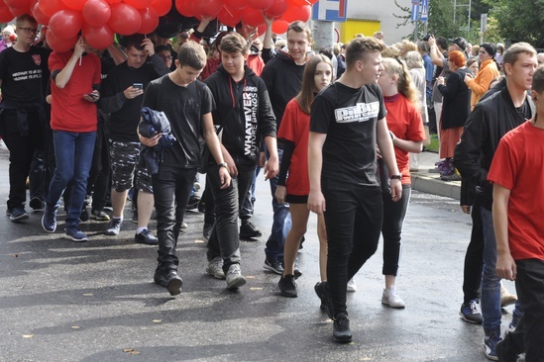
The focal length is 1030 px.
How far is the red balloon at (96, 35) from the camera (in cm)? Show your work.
Endpoints: (82, 33), (114, 33)
True size ≈ 29.1 cm
Apparent size = 114 - 82 = 32 px
Depth = focal length × true size / apparent size = 1030 × 29.1 / 32 = 936.7 cm
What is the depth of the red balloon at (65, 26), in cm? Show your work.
Endpoints: (48, 24), (82, 24)
True size ≈ 31.2 cm
Apparent size = 82 - 48 = 34 px
Depth = focal length × true size / apparent size = 1030 × 31.2 / 34 = 945.2 cm
